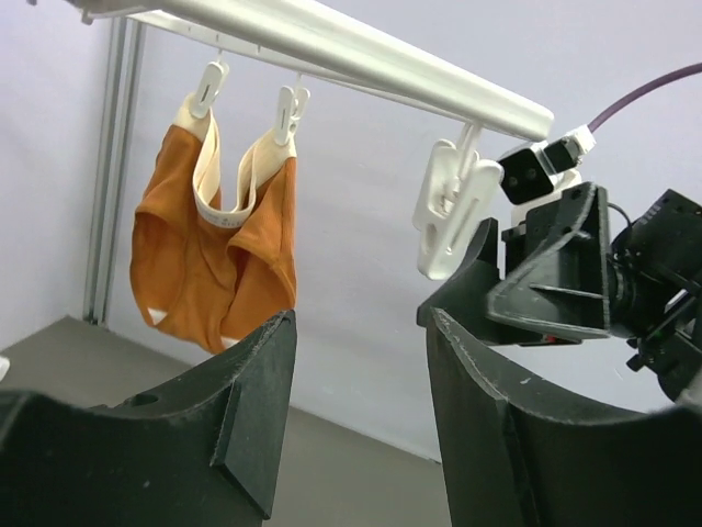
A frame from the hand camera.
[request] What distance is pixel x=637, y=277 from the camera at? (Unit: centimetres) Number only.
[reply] 29.1
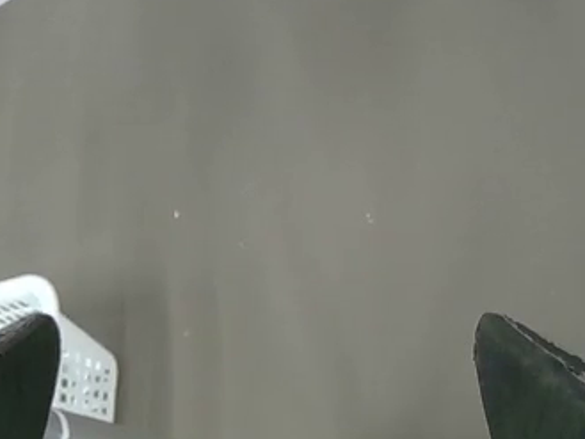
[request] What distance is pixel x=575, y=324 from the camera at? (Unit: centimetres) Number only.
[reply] 39.2
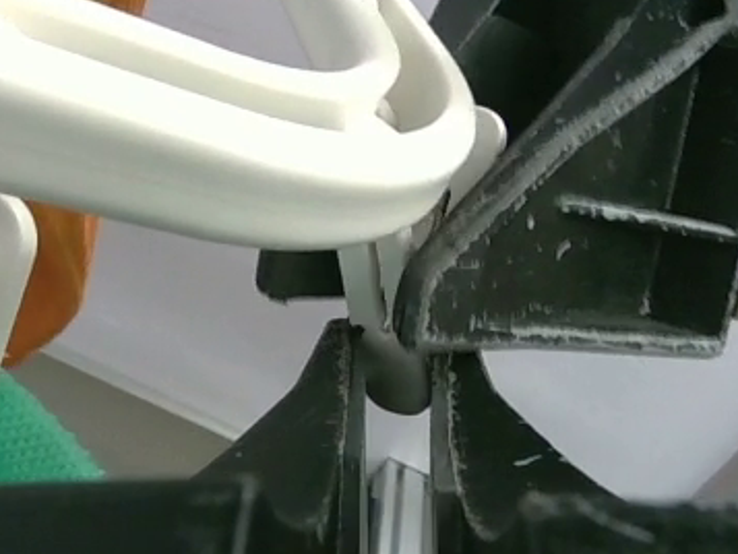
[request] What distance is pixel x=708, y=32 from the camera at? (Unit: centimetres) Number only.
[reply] 13.6
